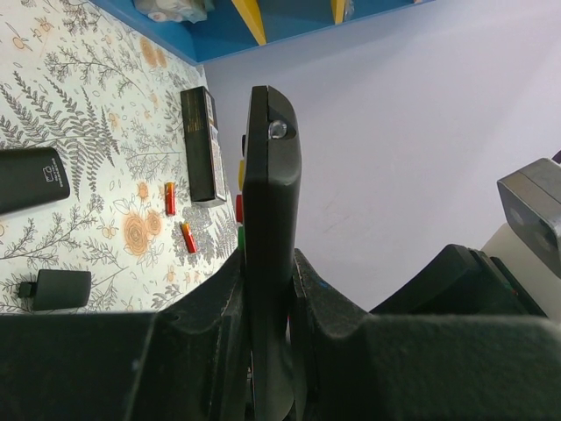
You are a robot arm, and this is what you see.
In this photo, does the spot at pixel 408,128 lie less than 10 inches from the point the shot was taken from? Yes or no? no
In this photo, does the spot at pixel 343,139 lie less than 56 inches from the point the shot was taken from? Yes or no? yes
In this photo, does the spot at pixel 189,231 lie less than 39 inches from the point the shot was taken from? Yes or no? yes
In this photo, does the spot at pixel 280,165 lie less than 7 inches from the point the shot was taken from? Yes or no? yes
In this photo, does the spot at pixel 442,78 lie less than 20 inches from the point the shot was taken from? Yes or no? no
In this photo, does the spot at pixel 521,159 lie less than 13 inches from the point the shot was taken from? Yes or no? no
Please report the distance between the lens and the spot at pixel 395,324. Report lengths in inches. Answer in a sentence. Along the camera's viewing axis, the spot at pixel 395,324 is 1.3 inches out.
